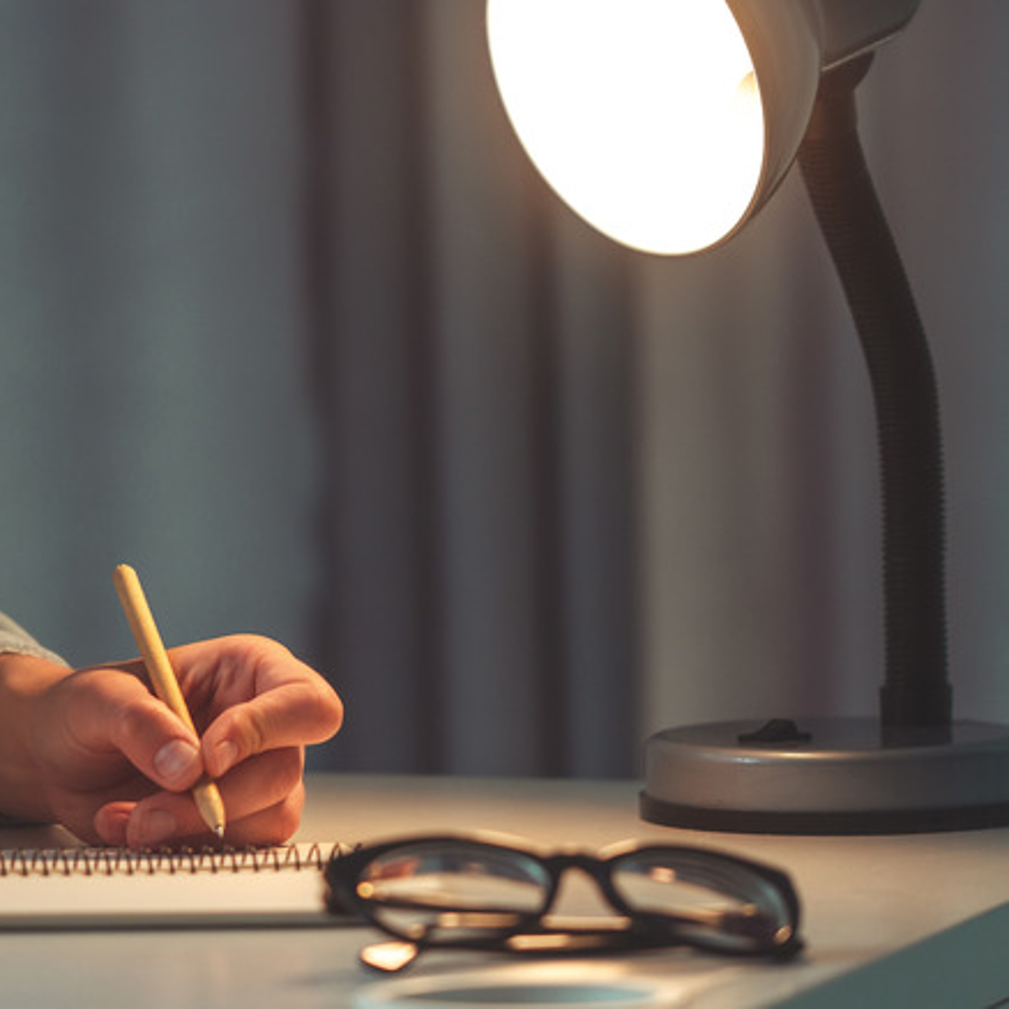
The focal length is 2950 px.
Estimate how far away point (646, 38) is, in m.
1.26
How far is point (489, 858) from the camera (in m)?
0.87
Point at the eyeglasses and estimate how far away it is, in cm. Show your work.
Pixel: (530, 890)
Opposite edges: (328, 890), (798, 908)
Size in pixels = sqrt((798 - 328)^2 + (908 - 890)^2) = 470 px
True size ≈ 14.0 cm
Depth = focal length * true size / size in pixels = 2950 * 14.0 / 470 = 87.9 cm
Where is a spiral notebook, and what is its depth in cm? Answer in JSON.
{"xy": [111, 885], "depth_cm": 98.4}
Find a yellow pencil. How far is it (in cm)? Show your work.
Pixel: (164, 683)
Opposite edges: (120, 565), (222, 835)
Size in pixels = sqrt((222 - 120)^2 + (835 - 565)^2) = 289 px
True size ≈ 11.4 cm
Depth = focal length * true size / size in pixels = 2950 * 11.4 / 289 = 116.4 cm
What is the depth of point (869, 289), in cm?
128.7
